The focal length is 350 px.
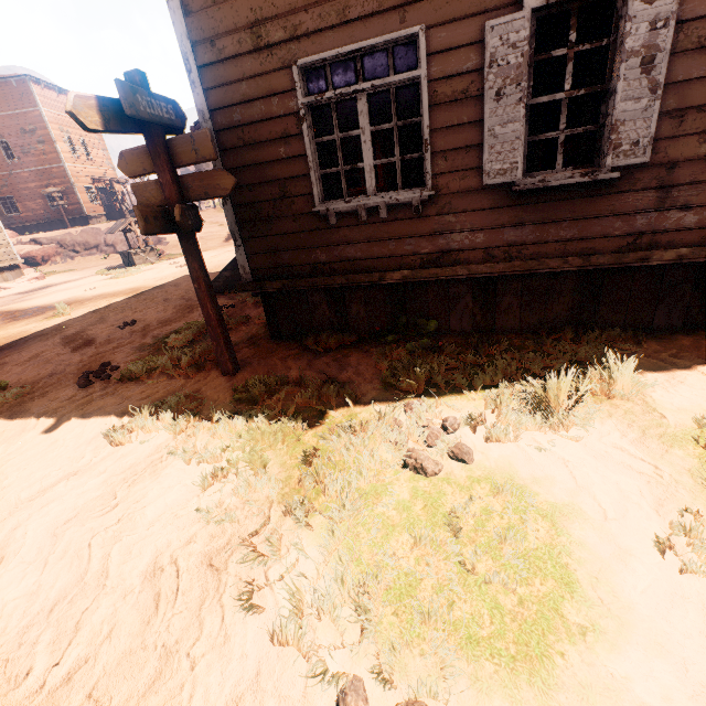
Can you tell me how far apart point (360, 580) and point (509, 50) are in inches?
177

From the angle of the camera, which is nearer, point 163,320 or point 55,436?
point 55,436

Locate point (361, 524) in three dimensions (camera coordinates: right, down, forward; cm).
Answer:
(5, 111, 229)

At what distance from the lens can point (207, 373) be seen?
15.7 feet

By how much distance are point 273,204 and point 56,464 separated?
146 inches

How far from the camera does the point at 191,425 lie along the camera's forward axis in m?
3.56

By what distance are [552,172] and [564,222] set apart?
0.53m

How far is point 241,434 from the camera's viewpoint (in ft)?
10.7

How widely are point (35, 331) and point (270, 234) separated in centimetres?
779

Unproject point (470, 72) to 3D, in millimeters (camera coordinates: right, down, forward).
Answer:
(1158, -2767, 3479)

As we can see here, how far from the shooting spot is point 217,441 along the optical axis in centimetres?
336

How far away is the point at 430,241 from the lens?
14.0 ft

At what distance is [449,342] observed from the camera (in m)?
4.61

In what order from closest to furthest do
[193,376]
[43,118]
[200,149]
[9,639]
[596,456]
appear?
[9,639]
[596,456]
[200,149]
[193,376]
[43,118]

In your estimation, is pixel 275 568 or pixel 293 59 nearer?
pixel 275 568

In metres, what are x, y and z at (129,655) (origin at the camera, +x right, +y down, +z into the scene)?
(-1.14, 1.55, 1.80)

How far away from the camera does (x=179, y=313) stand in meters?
8.17

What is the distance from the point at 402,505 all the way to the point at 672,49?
14.5 ft

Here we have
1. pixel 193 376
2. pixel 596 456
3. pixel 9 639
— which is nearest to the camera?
pixel 9 639

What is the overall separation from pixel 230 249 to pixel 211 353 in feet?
50.8

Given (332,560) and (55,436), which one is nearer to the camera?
(332,560)

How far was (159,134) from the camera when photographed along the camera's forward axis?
3.51 metres

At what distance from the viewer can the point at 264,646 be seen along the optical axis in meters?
1.76
